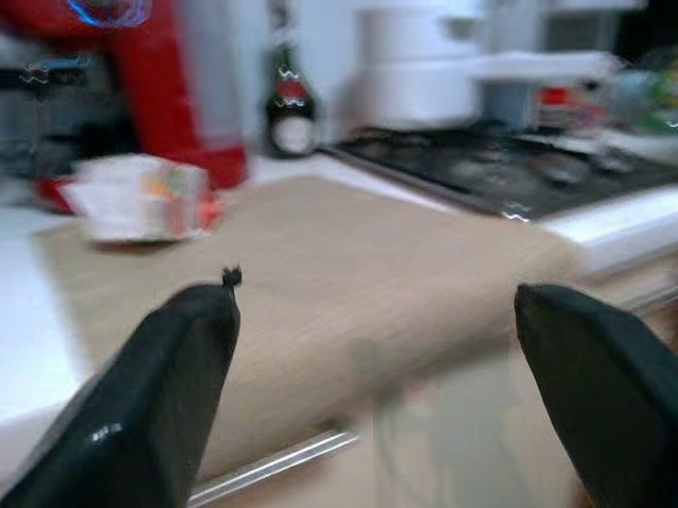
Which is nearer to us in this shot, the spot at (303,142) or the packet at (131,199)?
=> The packet at (131,199)
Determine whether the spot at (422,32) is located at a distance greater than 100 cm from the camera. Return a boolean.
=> False
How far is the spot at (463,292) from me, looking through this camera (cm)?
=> 29.7 cm
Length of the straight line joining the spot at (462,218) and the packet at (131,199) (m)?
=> 0.280 m
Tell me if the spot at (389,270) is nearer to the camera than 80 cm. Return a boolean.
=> True
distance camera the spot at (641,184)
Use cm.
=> 44.6 cm
